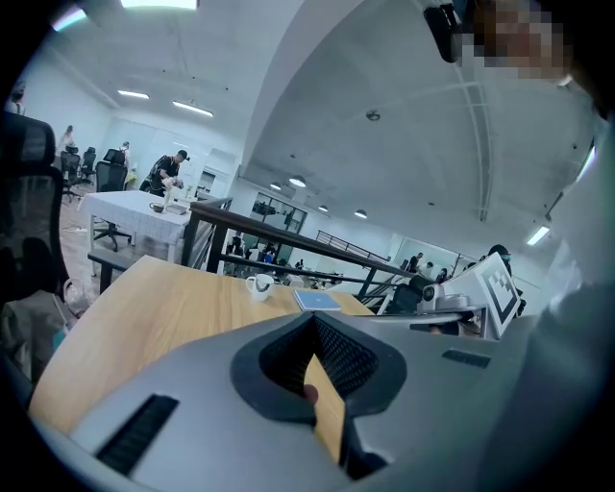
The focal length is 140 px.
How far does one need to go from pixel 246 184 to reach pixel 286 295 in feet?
21.138

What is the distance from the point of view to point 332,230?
720.1 centimetres

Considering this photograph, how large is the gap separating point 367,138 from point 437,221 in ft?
12.026

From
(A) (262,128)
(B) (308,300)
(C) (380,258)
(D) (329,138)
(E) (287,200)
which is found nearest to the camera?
(B) (308,300)

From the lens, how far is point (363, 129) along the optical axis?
233.1 cm

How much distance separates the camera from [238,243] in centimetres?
600.7

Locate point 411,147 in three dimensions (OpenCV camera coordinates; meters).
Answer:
(2.078, -1.927, 2.245)

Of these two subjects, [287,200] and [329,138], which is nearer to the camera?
[329,138]

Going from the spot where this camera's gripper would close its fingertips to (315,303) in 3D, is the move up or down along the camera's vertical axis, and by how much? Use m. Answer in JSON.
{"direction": "down", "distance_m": 0.234}

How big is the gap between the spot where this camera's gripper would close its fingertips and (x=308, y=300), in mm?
599

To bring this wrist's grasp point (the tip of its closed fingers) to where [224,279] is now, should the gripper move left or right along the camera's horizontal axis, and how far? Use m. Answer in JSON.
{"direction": "left", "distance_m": 0.376}

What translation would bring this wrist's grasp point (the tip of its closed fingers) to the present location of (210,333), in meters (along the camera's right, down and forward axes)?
(-0.265, 0.187, 0.195)

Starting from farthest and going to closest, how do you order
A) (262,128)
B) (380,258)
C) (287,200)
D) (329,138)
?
(287,200) > (380,258) > (329,138) > (262,128)

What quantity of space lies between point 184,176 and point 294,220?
477.9cm

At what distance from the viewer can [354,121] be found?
2219 mm

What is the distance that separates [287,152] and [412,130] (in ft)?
11.082

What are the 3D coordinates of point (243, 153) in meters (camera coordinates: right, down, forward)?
(-1.584, -2.207, 3.064)

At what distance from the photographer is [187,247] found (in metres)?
0.623

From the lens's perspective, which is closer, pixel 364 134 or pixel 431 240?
pixel 364 134

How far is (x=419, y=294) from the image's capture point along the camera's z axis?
115.0 cm

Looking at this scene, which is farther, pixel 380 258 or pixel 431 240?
pixel 380 258

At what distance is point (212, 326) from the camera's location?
330 mm

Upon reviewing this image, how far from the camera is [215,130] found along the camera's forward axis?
321.1 centimetres

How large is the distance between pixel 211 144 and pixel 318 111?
3432mm

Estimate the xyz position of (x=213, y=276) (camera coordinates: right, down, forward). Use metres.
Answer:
(-0.408, 0.144, 0.557)

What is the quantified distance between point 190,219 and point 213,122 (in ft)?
15.305

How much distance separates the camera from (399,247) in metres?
5.475
